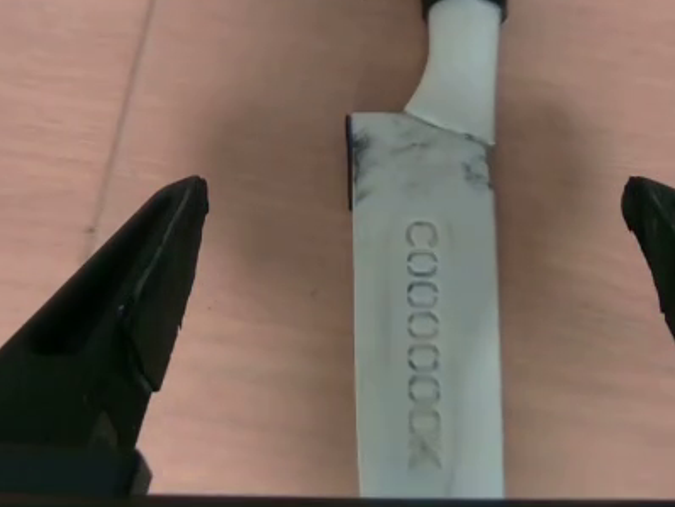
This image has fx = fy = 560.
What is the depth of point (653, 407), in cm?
17.3
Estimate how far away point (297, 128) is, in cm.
19.5
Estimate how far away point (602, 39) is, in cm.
20.3
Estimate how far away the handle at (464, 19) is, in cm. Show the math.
True size ≈ 2.5 cm
Edge pixels: (427, 17), (501, 22)
Apparent size = √((501 − 427)² + (22 − 17)²) = 74 px
Depth = focal length × true size ÷ apparent size = 560 × 2.5 ÷ 74 = 18.9 cm
